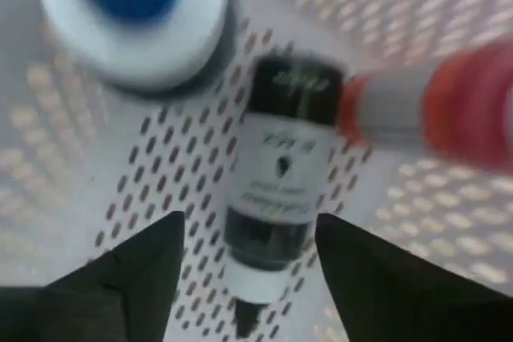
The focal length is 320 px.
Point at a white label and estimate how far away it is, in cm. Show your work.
Location: (302, 140)
Endpoints: (270, 220), (290, 118)
Apparent size = √((290 − 270)² + (220 − 118)²) = 104 px
Real size ≈ 4.0 cm
Depth = focal length × real size / apparent size = 320 × 4.0 / 104 = 12.3 cm
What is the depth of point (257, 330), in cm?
17.0
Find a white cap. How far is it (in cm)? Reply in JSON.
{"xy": [256, 285], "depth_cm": 13.7}
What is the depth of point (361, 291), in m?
0.08
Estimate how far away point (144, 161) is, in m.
0.15
